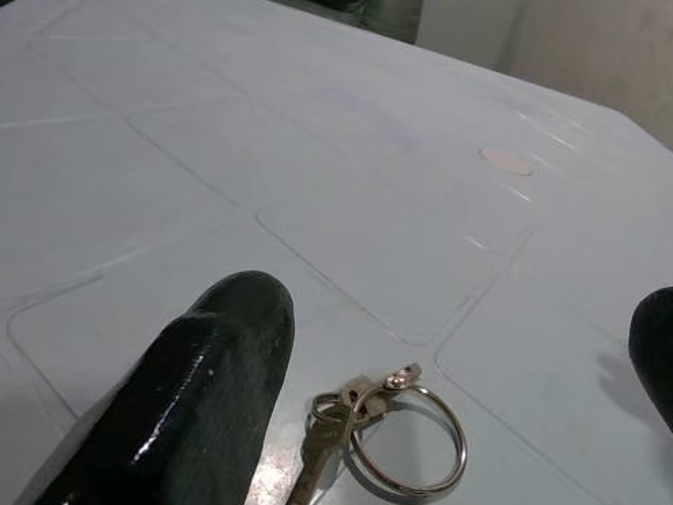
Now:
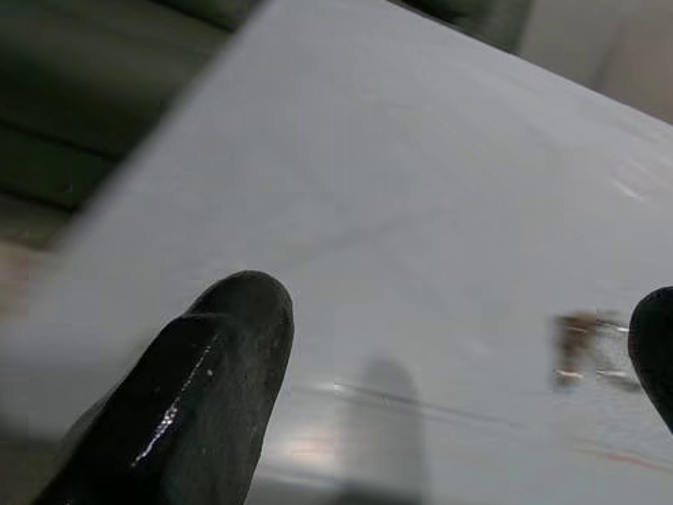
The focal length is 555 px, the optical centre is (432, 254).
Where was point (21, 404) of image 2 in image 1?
out of view
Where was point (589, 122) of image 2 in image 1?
[464, 101]
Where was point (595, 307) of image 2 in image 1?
[383, 363]
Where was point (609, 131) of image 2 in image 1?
[488, 109]
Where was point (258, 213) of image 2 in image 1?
out of view
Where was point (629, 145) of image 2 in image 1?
[511, 122]
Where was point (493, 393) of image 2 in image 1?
out of view
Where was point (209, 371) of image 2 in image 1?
on the gripper
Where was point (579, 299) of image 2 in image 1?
[358, 355]
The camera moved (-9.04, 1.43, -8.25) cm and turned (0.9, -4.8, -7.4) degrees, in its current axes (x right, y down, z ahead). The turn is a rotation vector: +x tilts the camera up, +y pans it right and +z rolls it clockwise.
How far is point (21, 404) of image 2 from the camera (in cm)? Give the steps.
Same point in image 1: out of view, so can't triangulate
Estimated depth ≈ 12.1 cm
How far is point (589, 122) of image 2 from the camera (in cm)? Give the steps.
Same point in image 1: (464, 101)
Lens distortion: small
Corrected for the turn = (464, 101) rotated by (-0.9, 4.8, 7.4) degrees = (530, 117)
Parallax in x = 530 - 589 = -59 px
Pixels from centre = 530 - 432 = 98 px
Depth = (focal length · move right - pixels from centre · move ahead) / parallax = (555 · (-9.04) - 98 · (-8.25)) / (-59) = (-5017.2 - (-808.5)) / (-59) = -4208.7 / (-59) = 71.3 cm
